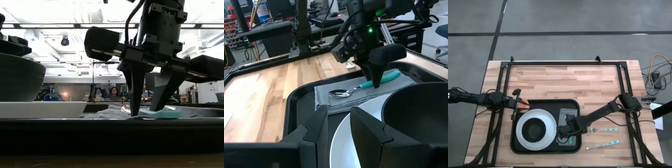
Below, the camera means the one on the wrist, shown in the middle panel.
How far does point (x=411, y=69) lie from the point of view of this shot? In meters, please. Answer: 0.417
Along the viewing direction, how far away is the grey napkin seen at (x=361, y=91)? In meters, please. Answer: 0.377
How far into the scene is point (x=352, y=72), counting from the camera? In meters, please. Answer: 0.443
